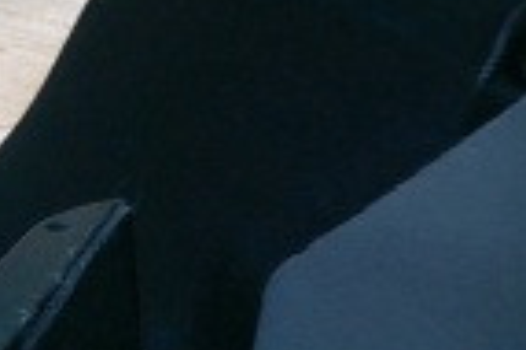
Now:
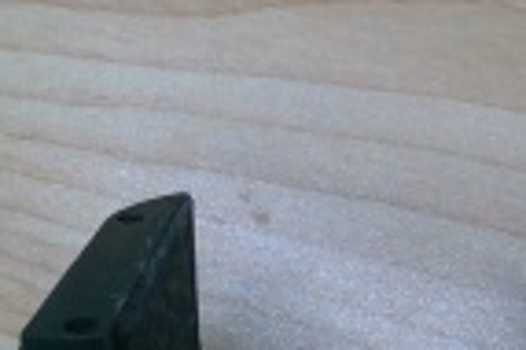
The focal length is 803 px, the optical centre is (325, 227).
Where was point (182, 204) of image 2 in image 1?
on the gripper
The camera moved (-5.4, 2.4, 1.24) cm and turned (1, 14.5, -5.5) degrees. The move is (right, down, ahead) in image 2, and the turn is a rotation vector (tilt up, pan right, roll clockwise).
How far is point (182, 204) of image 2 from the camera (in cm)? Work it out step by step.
In image 1: it moves with the camera, so can't triangulate
Estimated depth ≈ 9.6 cm
